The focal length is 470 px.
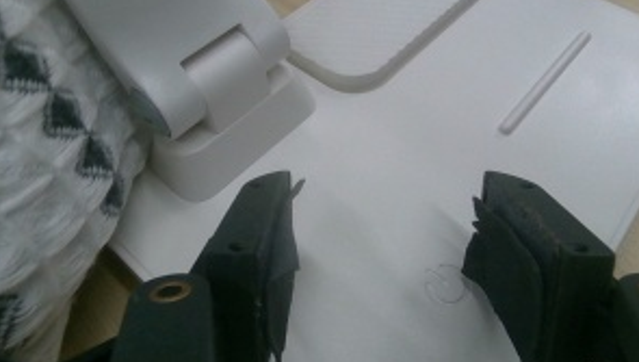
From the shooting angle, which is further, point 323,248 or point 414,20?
point 414,20

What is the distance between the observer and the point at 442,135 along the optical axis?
0.130m

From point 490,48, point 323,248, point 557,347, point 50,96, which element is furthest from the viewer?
point 490,48

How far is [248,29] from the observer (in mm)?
112

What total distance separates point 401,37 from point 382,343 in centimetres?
9.4

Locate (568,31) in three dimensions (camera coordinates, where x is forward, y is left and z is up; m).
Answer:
(0.154, -0.084, 0.050)

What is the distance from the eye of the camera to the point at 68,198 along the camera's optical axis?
0.301ft

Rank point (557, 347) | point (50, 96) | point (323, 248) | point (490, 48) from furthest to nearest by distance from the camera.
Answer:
1. point (490, 48)
2. point (323, 248)
3. point (50, 96)
4. point (557, 347)

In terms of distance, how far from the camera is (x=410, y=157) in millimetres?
126

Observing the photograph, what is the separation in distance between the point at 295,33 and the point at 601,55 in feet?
0.324

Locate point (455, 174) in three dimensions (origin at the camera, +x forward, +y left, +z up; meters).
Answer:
(0.122, -0.036, 0.002)

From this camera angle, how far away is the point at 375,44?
0.146 meters

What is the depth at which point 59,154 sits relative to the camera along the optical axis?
9.0 cm

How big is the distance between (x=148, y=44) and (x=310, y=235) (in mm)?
56

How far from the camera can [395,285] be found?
0.106m

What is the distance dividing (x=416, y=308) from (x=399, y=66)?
7.7 cm

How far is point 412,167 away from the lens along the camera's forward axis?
0.124m

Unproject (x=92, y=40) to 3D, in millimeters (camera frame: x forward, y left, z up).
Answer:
(100, 47, 29)

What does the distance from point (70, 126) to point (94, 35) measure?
0.020 metres

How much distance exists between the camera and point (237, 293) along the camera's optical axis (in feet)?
0.226

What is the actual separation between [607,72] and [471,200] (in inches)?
2.74

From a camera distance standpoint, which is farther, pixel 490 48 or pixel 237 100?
pixel 490 48

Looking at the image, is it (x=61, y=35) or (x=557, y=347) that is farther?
(x=61, y=35)
